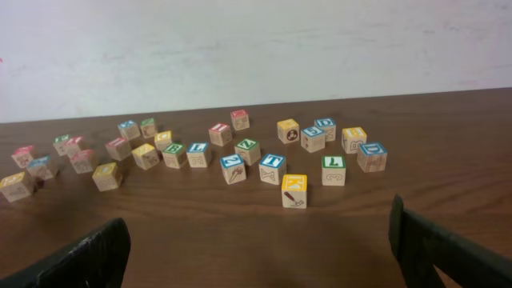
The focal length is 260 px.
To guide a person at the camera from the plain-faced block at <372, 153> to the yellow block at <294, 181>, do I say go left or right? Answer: Left
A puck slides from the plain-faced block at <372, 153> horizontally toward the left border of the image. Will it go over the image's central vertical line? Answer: Yes
